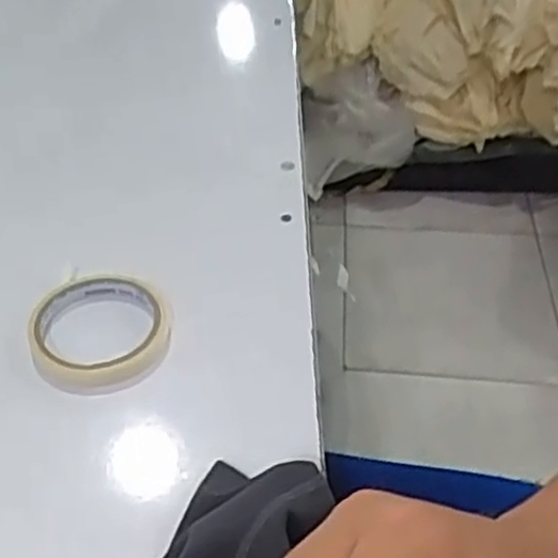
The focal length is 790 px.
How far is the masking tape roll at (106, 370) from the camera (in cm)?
53.2
